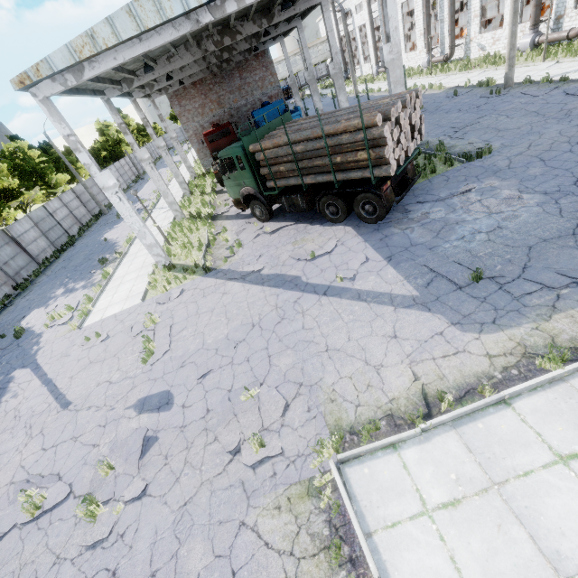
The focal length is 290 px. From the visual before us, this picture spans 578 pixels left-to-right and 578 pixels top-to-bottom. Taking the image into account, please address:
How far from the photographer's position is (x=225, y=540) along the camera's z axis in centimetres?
471

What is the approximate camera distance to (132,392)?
8281mm

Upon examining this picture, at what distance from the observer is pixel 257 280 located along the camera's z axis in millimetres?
10617

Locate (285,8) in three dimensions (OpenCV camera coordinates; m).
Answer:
(-0.14, -12.36, 12.73)

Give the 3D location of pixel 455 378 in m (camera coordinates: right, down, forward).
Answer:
(3.13, 1.69, 5.43)

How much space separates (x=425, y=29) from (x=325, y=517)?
44913 mm

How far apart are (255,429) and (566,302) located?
6.85 m

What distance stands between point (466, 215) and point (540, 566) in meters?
8.55

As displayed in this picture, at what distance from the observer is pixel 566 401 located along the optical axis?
4.56 metres

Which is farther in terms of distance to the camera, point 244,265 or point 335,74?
point 335,74

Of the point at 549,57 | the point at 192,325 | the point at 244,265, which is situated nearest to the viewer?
the point at 192,325

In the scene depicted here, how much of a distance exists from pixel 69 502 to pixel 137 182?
50.0 m

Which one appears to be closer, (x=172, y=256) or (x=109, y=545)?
(x=109, y=545)

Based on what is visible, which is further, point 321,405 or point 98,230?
point 98,230

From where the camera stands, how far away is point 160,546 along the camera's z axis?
4.98 m

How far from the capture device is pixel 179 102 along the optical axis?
2781 cm

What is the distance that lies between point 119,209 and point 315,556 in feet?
45.0

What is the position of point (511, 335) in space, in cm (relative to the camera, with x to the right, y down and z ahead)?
(439, 92, 570)

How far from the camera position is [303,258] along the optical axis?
10562 millimetres

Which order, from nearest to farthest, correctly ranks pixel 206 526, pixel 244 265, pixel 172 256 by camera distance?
pixel 206 526 < pixel 244 265 < pixel 172 256

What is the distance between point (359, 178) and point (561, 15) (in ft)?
86.6

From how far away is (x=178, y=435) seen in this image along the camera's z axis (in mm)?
6598

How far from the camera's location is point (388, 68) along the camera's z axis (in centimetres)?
1181
